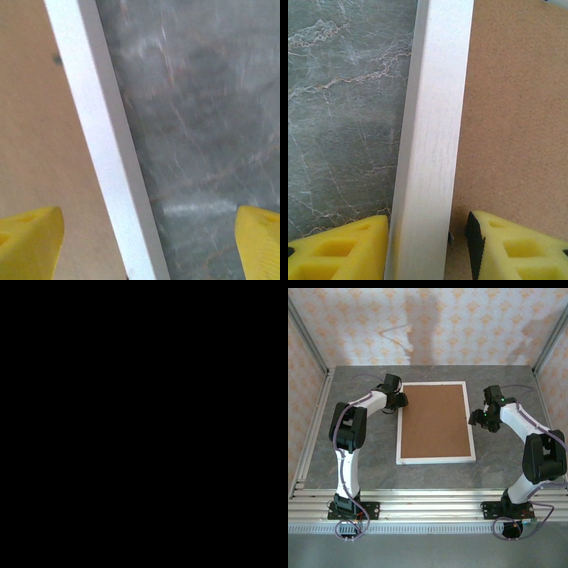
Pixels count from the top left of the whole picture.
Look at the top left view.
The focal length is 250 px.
[request] Determine the lateral and vertical displacement of the end effector required to align it with the board at pixel [3, 100] in the gripper's own frame.
A: right by 100 millimetres, then up by 11 millimetres B: left by 100 millimetres, then up by 11 millimetres
[reply] B
[request] Would the gripper still be short of the board at pixel [3, 100] after advancing 40 millimetres in the direction it points?
A: No B: Yes
[reply] B
